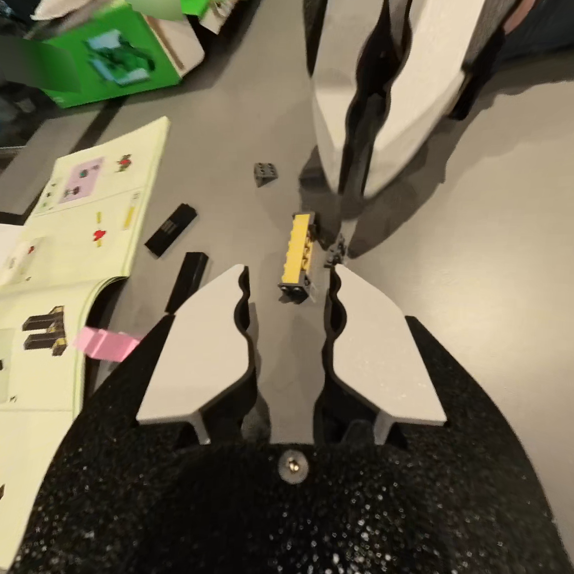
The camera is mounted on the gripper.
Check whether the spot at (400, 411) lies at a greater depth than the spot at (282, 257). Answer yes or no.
no

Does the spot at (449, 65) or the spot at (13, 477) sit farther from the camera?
spot at (13, 477)

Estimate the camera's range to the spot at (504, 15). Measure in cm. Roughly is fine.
9

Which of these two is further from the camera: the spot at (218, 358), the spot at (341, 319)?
spot at (341, 319)

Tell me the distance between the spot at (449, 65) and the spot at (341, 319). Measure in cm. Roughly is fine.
11

